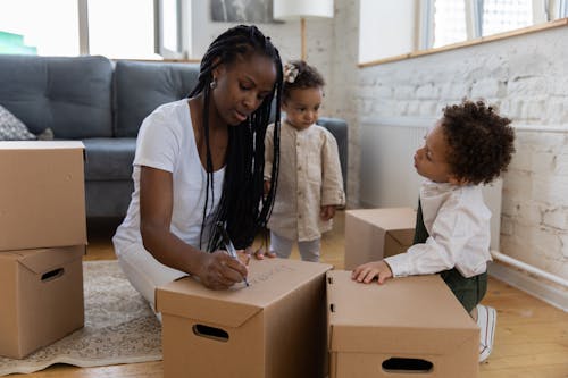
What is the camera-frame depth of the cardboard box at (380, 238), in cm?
198.3
